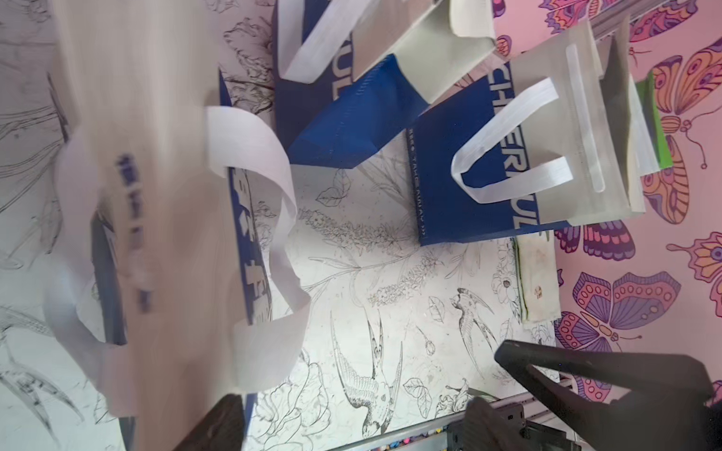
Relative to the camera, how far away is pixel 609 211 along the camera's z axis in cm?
33.8

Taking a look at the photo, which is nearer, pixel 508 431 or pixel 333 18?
pixel 508 431

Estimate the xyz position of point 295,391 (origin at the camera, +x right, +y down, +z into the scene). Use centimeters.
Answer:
(-7.9, 18.7, 37.9)

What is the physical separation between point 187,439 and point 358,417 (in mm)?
404

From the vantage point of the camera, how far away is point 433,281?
53.5 centimetres

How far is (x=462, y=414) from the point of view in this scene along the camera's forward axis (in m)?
0.52

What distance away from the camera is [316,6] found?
0.31m

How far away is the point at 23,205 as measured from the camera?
27.5 centimetres

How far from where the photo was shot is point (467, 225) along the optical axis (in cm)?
45.6

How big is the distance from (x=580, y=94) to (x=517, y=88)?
0.245 ft

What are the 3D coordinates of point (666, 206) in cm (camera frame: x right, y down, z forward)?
(58.0, -3.2, 61.8)

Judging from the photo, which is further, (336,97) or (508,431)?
(336,97)

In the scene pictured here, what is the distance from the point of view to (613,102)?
1.131ft

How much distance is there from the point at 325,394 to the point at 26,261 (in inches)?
12.79

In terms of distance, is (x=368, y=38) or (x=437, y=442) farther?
(x=437, y=442)

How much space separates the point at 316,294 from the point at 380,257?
0.389 ft

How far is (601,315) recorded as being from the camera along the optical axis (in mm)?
689
